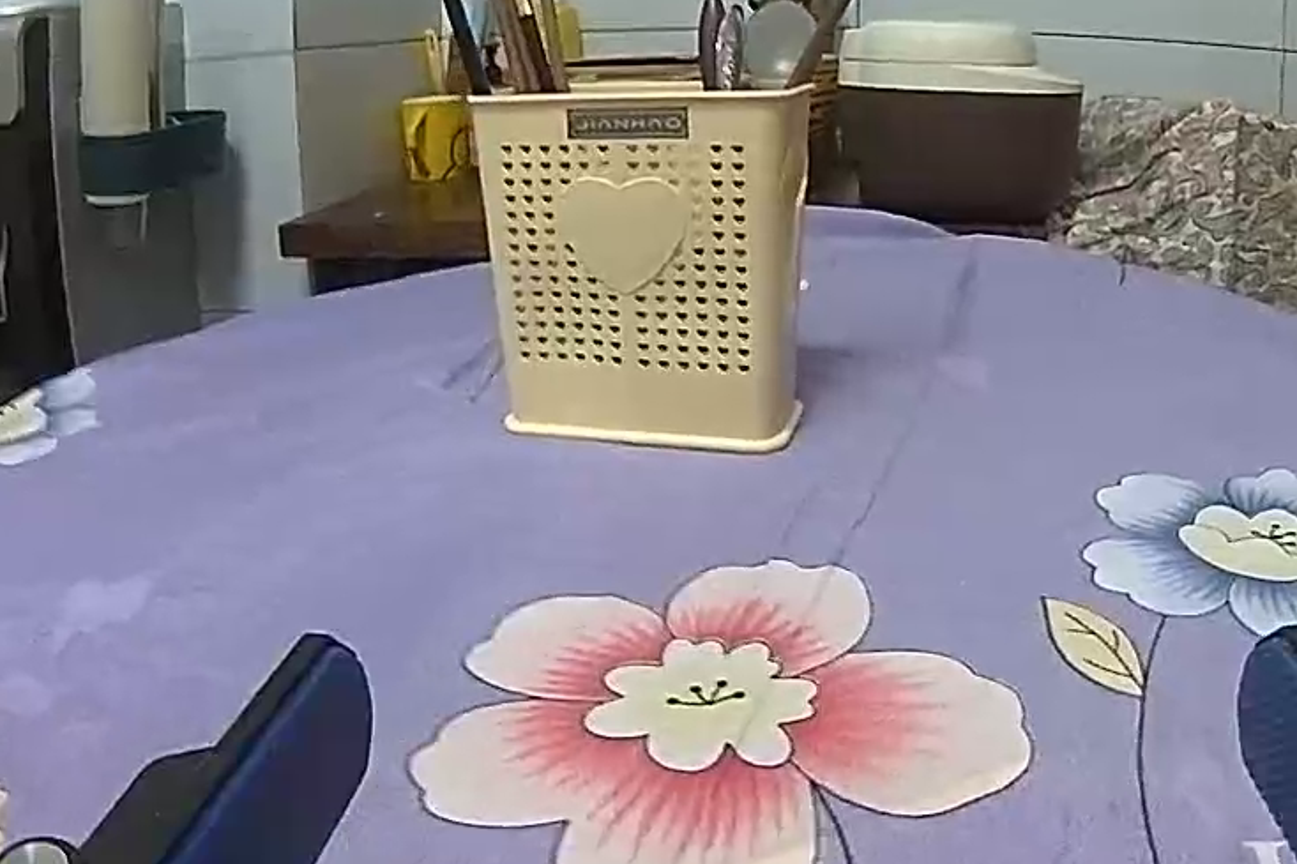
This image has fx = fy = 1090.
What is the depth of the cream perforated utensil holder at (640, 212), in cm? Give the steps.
True size: about 13.6 cm
Opposite edges: (493, 265), (796, 270)
Apparent size = sqrt((796 - 493)^2 + (270 - 265)^2) = 303 px
Distance from the camera = focal length * true size / apparent size = 1090 * 13.6 / 303 = 48.9 cm
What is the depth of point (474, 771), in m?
0.261
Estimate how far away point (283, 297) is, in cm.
115.8
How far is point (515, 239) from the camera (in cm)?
46.4
